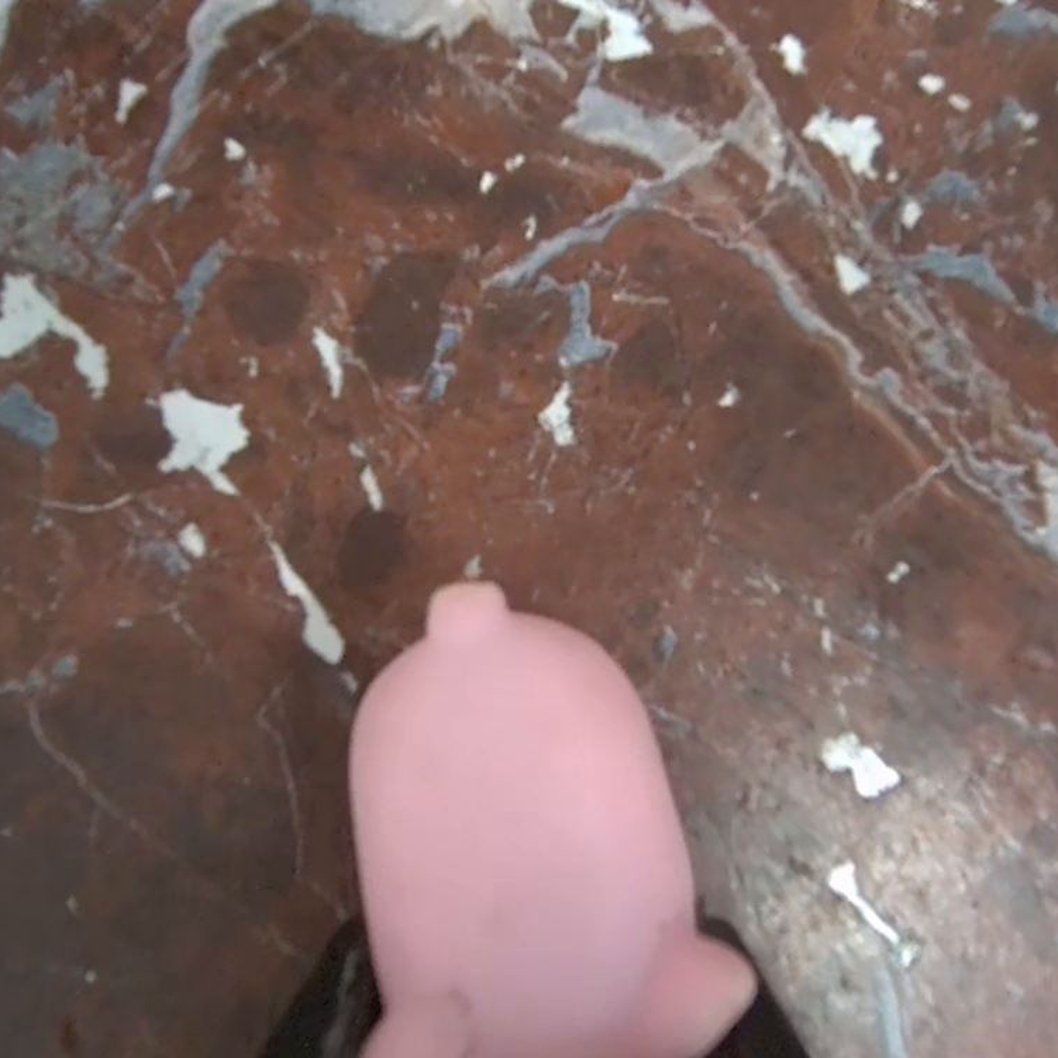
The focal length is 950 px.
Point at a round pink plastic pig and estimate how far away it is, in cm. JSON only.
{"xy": [552, 976], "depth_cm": 7.9}
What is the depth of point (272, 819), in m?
0.104
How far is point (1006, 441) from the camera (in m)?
0.110
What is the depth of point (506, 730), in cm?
8.5
